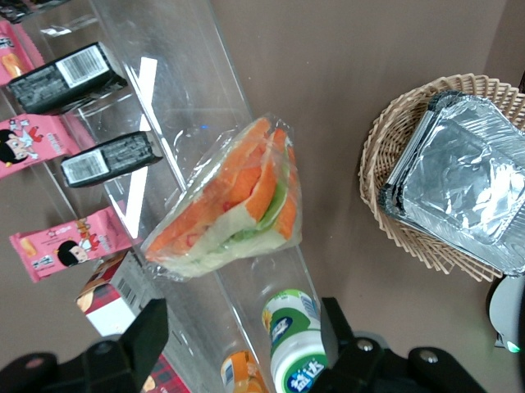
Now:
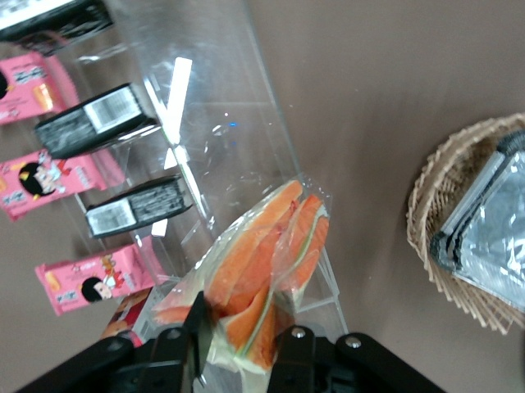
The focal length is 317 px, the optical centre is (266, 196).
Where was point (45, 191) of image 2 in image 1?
[18, 157]
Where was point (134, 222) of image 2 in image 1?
[107, 170]
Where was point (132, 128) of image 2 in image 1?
[102, 85]
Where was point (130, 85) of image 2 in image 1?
[98, 44]
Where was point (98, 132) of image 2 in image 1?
[70, 86]
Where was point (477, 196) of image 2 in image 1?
[413, 149]
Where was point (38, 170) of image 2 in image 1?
[9, 137]
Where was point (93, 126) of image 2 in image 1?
[65, 81]
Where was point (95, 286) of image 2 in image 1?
[71, 250]
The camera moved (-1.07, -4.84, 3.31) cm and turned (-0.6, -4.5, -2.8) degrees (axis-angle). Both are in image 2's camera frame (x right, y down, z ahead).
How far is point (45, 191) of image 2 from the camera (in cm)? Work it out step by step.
Same point in image 1: (18, 157)
Lens distortion: small
With the camera's turn undone = (18, 157) rotated by (0.6, 4.5, 2.8) degrees = (58, 145)
Parallax in y = 145 − 191 = -46 px
Pixels from centre = 145 − 196 = -51 px
Depth = (focal length × move down − pixels from centre × move ahead) ÷ parallax = (317 × (-4.84) − (-51) × 3.31) ÷ (-46) = (-1534.28 − (-168.81)) ÷ (-46) = -1365.47 ÷ (-46) = 29.7 cm
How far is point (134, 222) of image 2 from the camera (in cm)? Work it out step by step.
Same point in image 1: (107, 170)
Lens distortion: small
With the camera's turn undone = (107, 170) rotated by (0.6, 4.5, 2.8) degrees = (138, 161)
Parallax in y = 161 − 222 = -61 px
Pixels from centre = 161 − 196 = -35 px
Depth = (focal length × move down − pixels from centre × move ahead) ÷ parallax = (317 × (-4.84) − (-35) × 3.31) ÷ (-61) = (-1534.28 − (-115.85)) ÷ (-61) = -1418.43 ÷ (-61) = 23.3 cm
